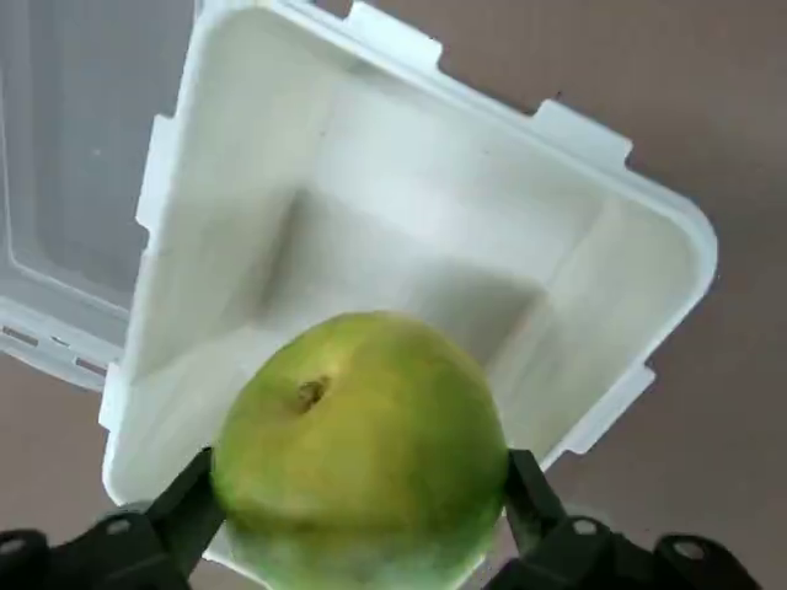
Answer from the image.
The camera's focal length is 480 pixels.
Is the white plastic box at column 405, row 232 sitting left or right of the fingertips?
right
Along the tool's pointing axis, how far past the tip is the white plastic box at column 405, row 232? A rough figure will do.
roughly 92 millimeters
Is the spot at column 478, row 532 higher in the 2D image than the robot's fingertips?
no
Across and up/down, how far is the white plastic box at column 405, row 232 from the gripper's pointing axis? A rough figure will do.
right: 11 millimeters and up: 74 millimeters
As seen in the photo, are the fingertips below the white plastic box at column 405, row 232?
yes
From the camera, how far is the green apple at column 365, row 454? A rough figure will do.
roughly 110 millimeters
